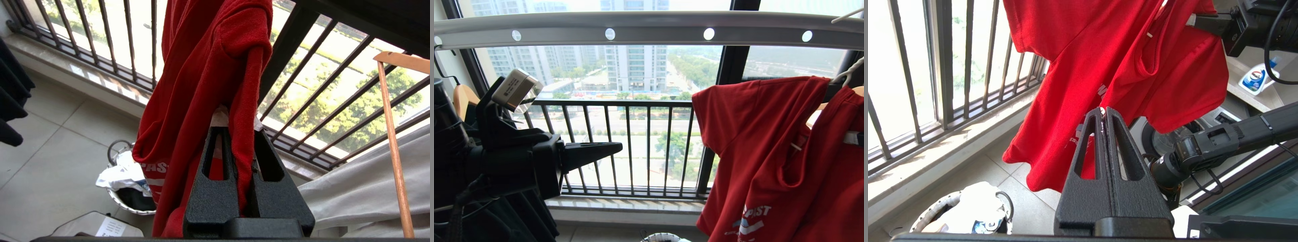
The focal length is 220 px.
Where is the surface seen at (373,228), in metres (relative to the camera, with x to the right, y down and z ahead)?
(0.345, 0.237, 0.478)

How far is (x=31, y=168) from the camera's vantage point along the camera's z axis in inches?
46.85

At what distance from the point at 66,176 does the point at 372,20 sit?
1.530m

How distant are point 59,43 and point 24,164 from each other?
0.726 meters

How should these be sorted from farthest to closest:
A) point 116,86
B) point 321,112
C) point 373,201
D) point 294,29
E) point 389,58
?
point 116,86
point 321,112
point 294,29
point 373,201
point 389,58

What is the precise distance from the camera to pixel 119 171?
3.194ft

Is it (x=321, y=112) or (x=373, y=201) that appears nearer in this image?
(x=373, y=201)

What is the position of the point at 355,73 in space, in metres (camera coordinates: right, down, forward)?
(0.514, -0.175, 0.803)

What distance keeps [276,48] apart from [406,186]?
1.912 feet

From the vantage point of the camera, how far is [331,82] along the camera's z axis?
854 mm

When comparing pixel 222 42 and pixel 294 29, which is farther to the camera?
pixel 294 29

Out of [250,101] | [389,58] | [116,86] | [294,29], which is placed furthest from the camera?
[116,86]

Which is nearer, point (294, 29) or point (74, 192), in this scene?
point (294, 29)

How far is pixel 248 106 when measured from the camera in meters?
0.103

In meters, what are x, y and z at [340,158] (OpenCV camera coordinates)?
(0.678, 0.201, 1.191)

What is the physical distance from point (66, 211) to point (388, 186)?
1.360 meters

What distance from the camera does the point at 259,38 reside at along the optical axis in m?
0.106

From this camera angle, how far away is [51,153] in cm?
125.1

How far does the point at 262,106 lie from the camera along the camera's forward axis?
1.139 meters

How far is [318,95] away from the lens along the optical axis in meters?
0.914

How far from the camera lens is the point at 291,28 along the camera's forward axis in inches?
29.73

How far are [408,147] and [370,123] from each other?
51.1 centimetres

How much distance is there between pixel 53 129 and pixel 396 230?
1.643 m
